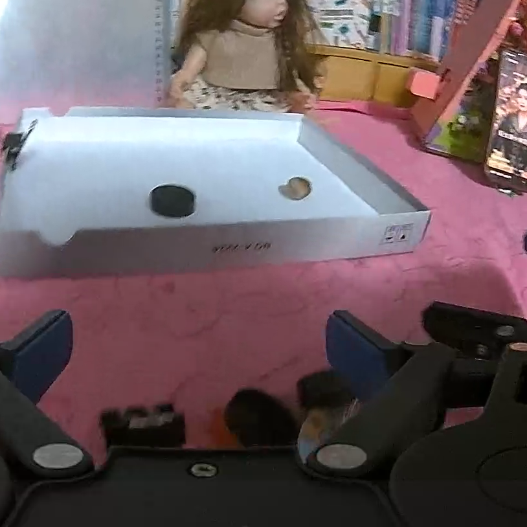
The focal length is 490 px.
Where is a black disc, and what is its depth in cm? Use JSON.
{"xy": [172, 201], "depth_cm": 35.4}
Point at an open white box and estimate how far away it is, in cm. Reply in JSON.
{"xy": [206, 245], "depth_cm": 28.8}
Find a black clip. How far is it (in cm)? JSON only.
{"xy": [145, 422], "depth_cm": 17.4}
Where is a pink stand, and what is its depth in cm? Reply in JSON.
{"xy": [467, 57], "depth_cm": 53.9}
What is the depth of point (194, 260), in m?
0.290
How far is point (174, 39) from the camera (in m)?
0.586
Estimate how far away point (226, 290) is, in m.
0.284
